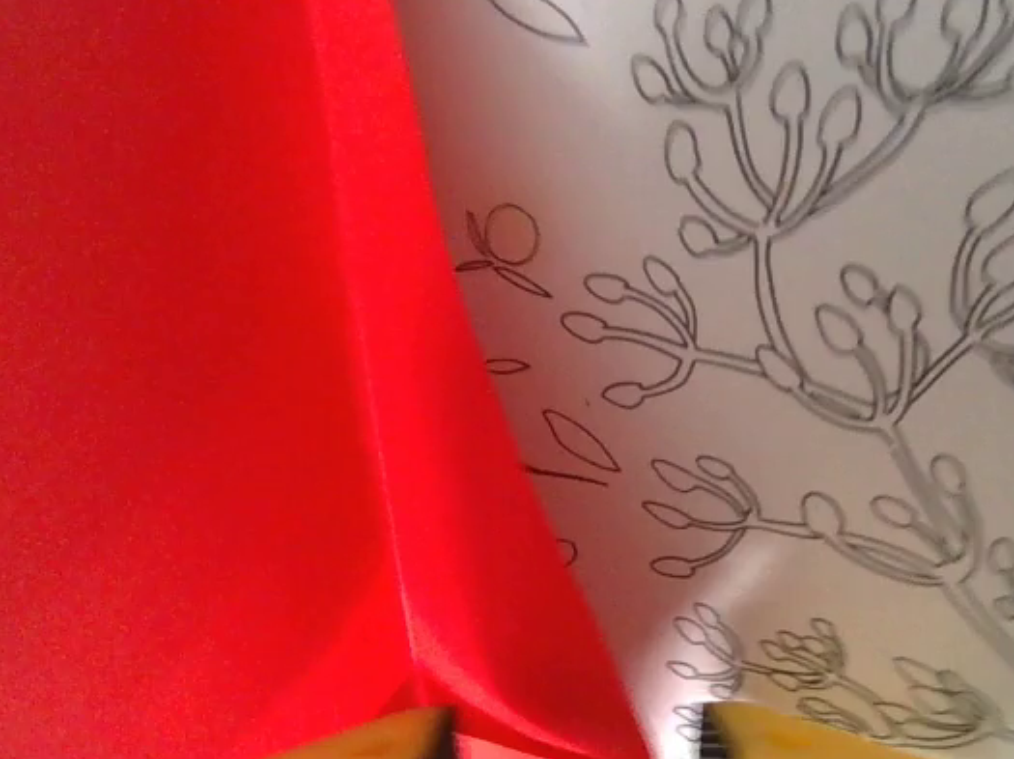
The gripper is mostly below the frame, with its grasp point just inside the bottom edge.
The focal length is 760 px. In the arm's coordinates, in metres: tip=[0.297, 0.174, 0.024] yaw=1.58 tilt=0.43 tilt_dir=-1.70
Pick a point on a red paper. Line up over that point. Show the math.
Red paper: at (244, 520)
Going straight down, the gripper lands at: (602, 698)
Gap right in the picture ≈ -0.046 m
Gap up in the picture ≈ 0.023 m
Picture right, in the arm's axes = (cos(yaw), sin(yaw)) = (cos(1.58), sin(1.58)) = (-0.009, 1.000)
Picture up, in the arm's axes = (-sin(yaw), cos(yaw)) = (-1.000, -0.009)
Move = gap right × picture right + gap up × picture up = -0.046 × (-0.009, 1.000) + 0.023 × (-1.000, -0.009) = (-0.023, -0.046) m
Target = tip + move = (0.297, 0.174) + (-0.023, -0.046) = (0.274, 0.128) m
Length of the move = √((-0.023)² + (-0.046)²) = 0.051 m
Lined up before the move (within 0.02 m)? 0.051 ≥ 0.02, so no
